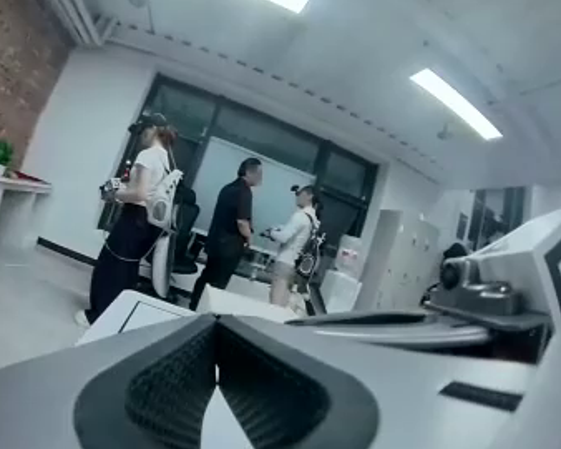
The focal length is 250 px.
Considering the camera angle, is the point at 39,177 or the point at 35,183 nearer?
the point at 35,183

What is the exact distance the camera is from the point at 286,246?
233.6 cm

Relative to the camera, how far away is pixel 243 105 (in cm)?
308.9

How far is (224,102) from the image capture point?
2.98 m

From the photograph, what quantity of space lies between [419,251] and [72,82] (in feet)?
16.17

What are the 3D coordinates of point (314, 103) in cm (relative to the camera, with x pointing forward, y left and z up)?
(306.8, -48.7, 151.0)

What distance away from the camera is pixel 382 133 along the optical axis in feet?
11.62

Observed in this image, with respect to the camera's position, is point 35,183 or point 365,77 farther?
point 365,77

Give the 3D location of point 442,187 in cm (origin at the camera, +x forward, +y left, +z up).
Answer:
(419.9, -280.5, 56.5)

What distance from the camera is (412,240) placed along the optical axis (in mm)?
3410

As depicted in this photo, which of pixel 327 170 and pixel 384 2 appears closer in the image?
pixel 384 2

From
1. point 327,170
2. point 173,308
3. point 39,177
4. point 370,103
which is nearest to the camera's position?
point 173,308

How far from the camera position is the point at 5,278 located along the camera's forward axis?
3.865 feet

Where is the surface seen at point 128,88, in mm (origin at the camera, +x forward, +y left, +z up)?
(2258, 1671, 1553)

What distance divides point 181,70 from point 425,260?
4.07 metres

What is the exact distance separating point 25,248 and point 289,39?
342.4cm

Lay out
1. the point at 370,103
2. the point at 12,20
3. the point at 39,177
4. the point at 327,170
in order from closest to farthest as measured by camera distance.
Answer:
the point at 12,20
the point at 39,177
the point at 370,103
the point at 327,170

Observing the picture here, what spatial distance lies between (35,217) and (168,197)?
6.522 ft

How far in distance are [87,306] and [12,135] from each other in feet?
6.30

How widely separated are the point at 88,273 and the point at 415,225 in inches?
157.08

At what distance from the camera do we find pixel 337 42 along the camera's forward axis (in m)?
2.03

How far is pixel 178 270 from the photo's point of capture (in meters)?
2.05

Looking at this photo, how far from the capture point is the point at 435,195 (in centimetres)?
412.2
